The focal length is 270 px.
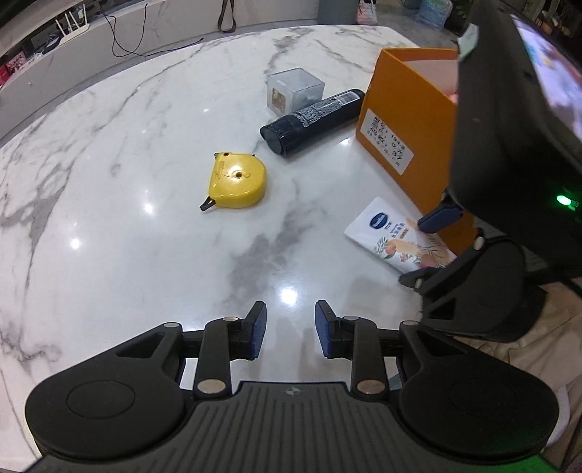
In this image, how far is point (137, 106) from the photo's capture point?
30.6 cm

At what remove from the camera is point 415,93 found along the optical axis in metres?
0.184

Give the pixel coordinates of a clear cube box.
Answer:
[295, 93]

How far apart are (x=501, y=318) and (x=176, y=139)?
327mm

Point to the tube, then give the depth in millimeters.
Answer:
[393,237], 224 millimeters

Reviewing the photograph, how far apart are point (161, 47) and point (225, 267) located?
1.622m

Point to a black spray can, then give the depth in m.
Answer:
[313,122], 0.257 m

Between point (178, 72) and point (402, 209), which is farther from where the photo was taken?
point (178, 72)

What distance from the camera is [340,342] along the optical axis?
0.103 metres

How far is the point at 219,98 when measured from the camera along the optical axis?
312 millimetres

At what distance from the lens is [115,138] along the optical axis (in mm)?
279

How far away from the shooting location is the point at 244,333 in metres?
0.105

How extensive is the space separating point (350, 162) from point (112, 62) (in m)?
1.627

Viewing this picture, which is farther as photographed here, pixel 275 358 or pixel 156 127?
pixel 156 127

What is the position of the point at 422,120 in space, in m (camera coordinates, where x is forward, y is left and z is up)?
(0.195, -0.110, 0.103)

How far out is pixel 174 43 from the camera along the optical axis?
1.151 m

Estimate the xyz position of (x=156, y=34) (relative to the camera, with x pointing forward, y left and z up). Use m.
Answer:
(1.042, 0.761, 1.170)

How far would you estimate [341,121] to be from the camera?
27.7cm

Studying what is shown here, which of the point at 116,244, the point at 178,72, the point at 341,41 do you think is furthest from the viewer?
the point at 341,41

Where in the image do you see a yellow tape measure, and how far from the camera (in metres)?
[236,180], 0.233 metres

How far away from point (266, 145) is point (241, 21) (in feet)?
5.151
